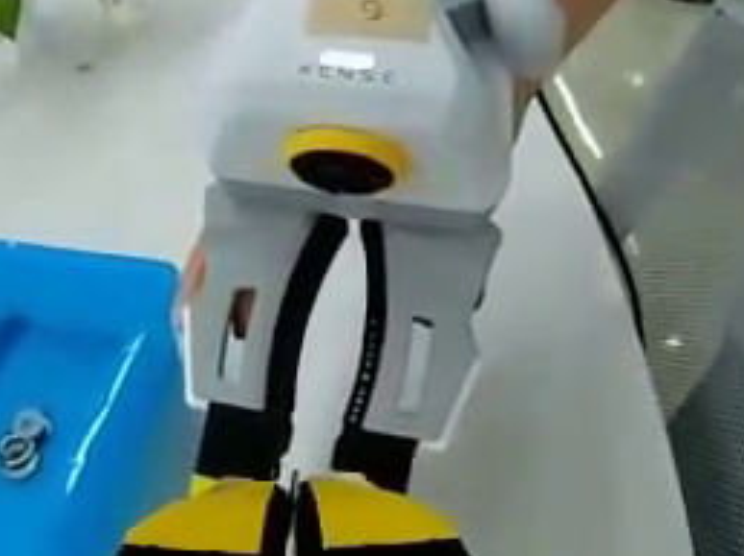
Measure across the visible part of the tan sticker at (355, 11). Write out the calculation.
True size: about 2.5 cm
Endpoints: (310, 9), (431, 15)
Size in pixels = sqrt((431 - 310)^2 + (15 - 9)^2) = 121 px
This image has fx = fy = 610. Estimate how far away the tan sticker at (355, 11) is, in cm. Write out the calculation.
Depth = focal length * true size / size in pixels = 610 * 2.5 / 121 = 12.6 cm
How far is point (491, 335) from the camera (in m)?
0.296
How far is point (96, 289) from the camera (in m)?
0.282
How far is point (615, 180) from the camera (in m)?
0.390
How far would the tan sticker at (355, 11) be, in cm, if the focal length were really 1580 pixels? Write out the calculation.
Depth = focal length * true size / size in pixels = 1580 * 2.5 / 121 = 32.6 cm
